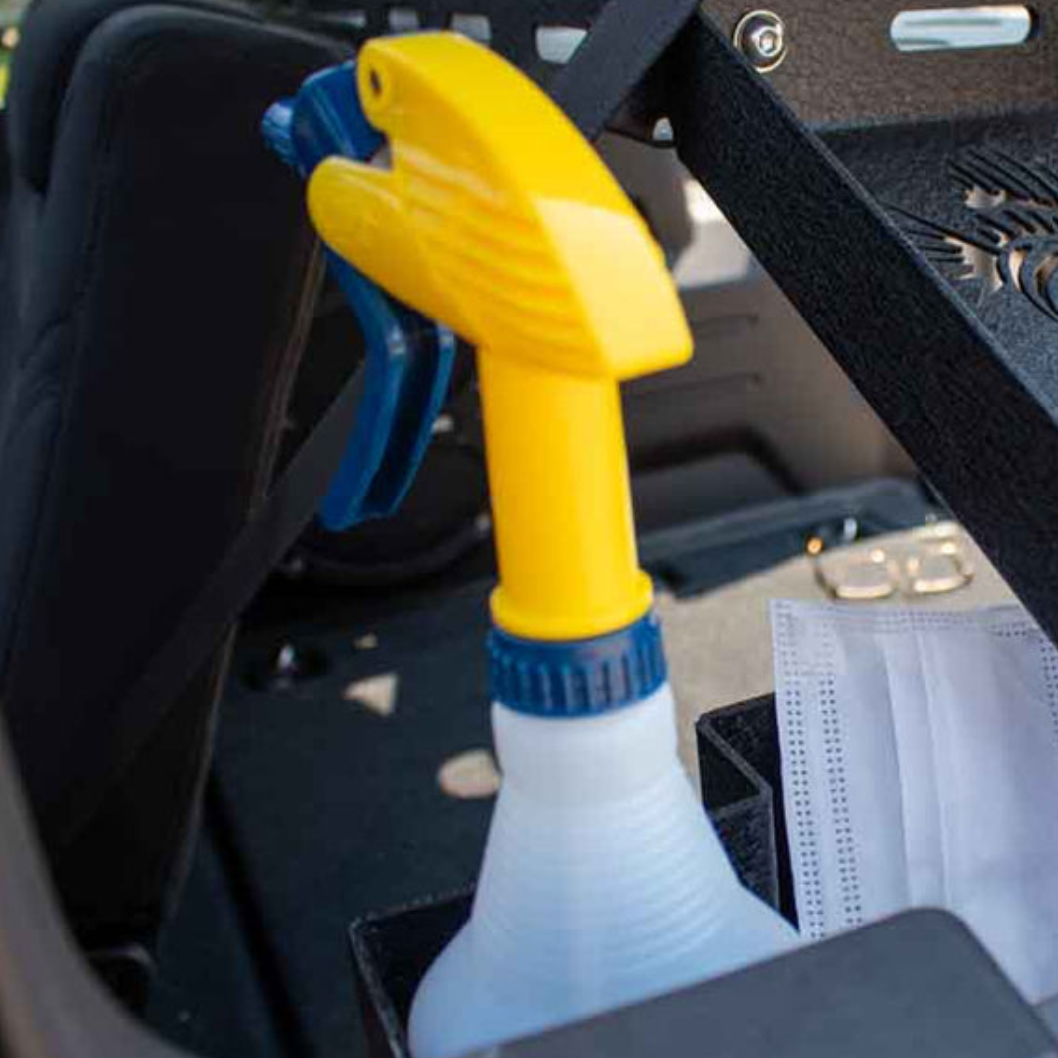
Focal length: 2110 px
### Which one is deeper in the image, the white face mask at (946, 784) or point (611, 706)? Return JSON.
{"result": "white face mask at (946, 784)"}

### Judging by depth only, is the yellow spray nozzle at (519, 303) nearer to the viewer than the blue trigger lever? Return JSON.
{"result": true}

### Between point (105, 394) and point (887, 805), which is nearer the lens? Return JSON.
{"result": "point (887, 805)"}

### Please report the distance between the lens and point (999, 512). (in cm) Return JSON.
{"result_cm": 49.4}

